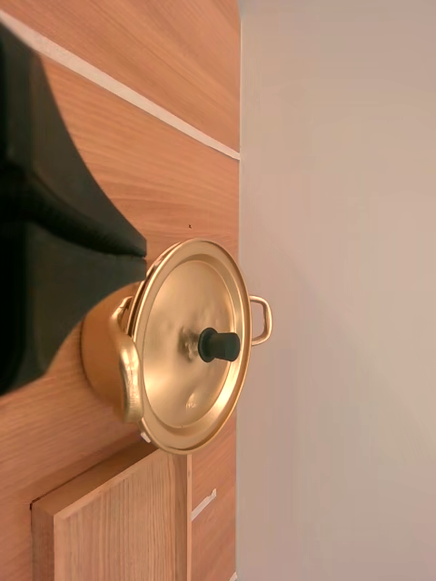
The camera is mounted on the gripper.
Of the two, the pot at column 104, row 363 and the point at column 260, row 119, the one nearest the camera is the pot at column 104, row 363.
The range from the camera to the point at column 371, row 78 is 39.2cm.
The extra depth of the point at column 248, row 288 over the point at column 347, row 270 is 7.1cm.
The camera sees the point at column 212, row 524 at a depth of 46.1cm.
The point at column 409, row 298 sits 38.5cm from the camera.
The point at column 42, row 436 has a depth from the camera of 24.8cm.
